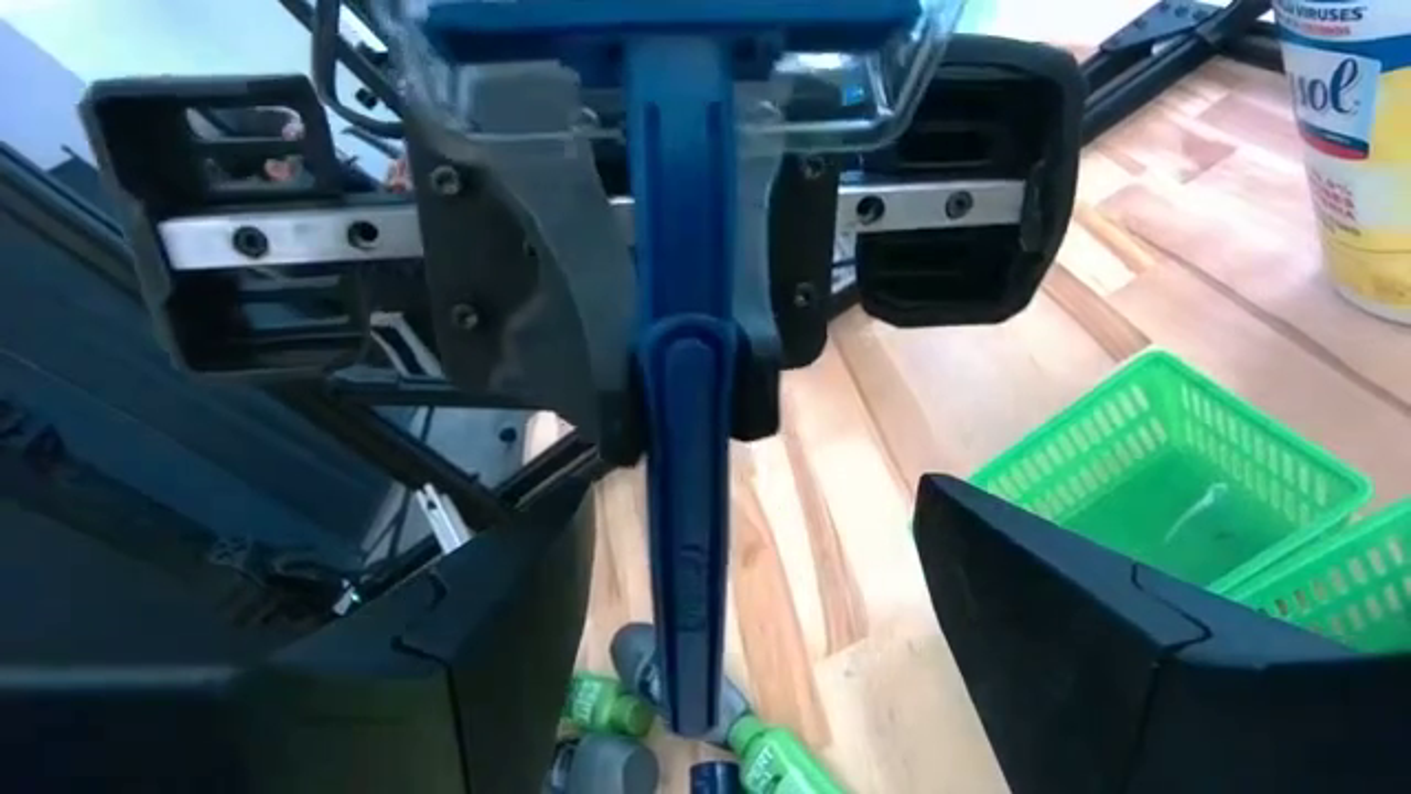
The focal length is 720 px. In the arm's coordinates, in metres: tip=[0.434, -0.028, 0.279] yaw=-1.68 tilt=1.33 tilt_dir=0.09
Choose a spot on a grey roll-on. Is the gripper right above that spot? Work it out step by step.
Grey roll-on: pixel (633, 640)
Going straight down, the gripper lands at: (768, 515)
Error right in the image ≈ -0.255 m
Error up in the image ≈ 0.194 m (measured parallel to the ground, though from here the point appears below the landing spot)
Image right, in the arm's axes = (cos(yaw), sin(yaw)) = (cos(-1.68), sin(-1.68)) = (-0.109, -0.994)
Image up, in the arm's axes = (-sin(yaw), cos(yaw)) = (0.994, -0.109)
Move = error right · image right + error up · image up = -0.255 · (-0.109, -0.994) + 0.194 · (0.994, -0.109) = (0.221, 0.232) m
New position = tip + move = (0.434, -0.028) + (0.221, 0.232) = (0.655, 0.204) m
Distance to move = √(0.221² + 0.232²) = 0.320 m
Lined up (within 0.02 m)? 0.320 ≥ 0.02, so no
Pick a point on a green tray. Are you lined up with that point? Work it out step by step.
Green tray: pixel (1162, 470)
Going straight down, the gripper lands at: (768, 515)
Error right in the image ≈ 0.065 m
Error up in the image ≈ 0.185 m
Image right, in the arm's axes = (cos(yaw), sin(yaw)) = (cos(-1.68), sin(-1.68)) = (-0.109, -0.994)
Image up, in the arm's axes = (-sin(yaw), cos(yaw)) = (0.994, -0.109)
Move = error right · image right + error up · image up = 0.065 · (-0.109, -0.994) + 0.185 · (0.994, -0.109) = (0.177, -0.085) m
New position = tip + move = (0.434, -0.028) + (0.177, -0.085) = (0.611, -0.113) m
Distance to move = √(0.177² + (-0.085)²) = 0.196 m
Lined up (within 0.02 m)? 0.196 ≥ 0.02, so no
